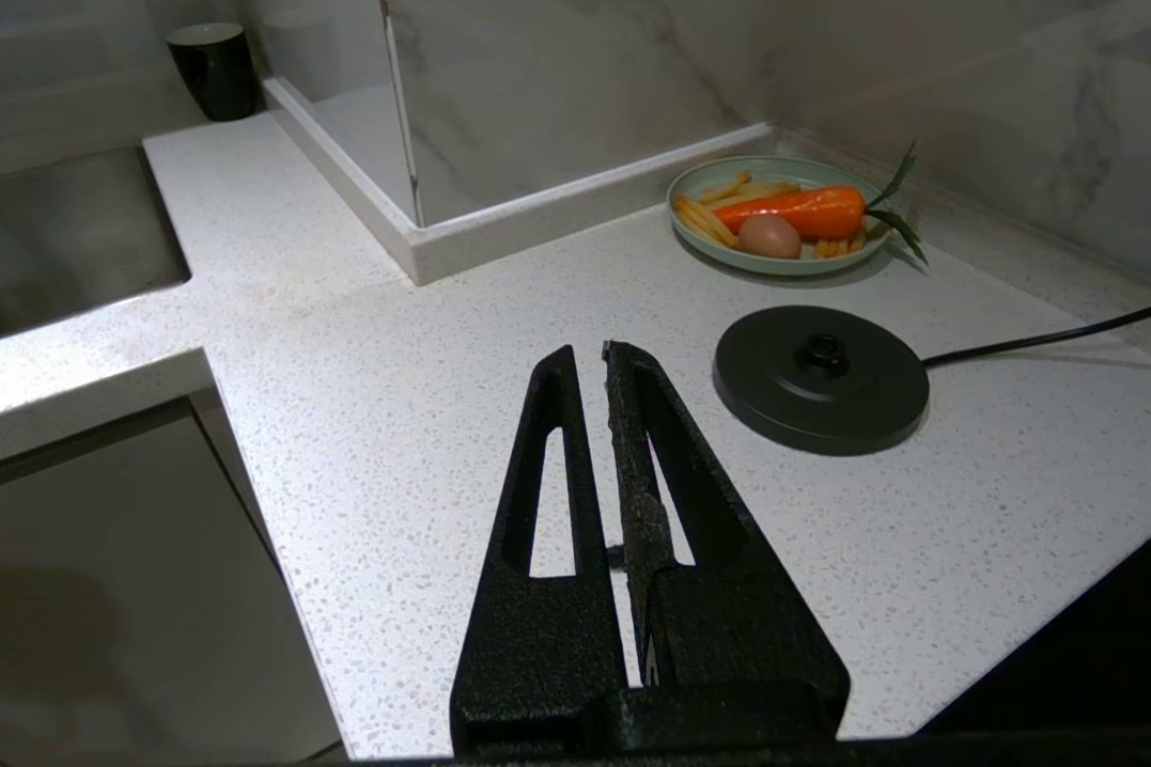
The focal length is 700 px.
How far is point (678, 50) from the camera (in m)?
0.60
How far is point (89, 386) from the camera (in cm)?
50.6
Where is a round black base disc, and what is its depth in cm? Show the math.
Pixel: (823, 384)
Edges: (715, 359), (926, 401)
Apparent size = sqrt((926 - 715)**2 + (401 - 359)**2) = 215 px
Actual size ~ 13.3 cm
Depth = focal length * actual size / apparent size = 700 * 13.3 / 215 = 43.3 cm
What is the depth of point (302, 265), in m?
0.61
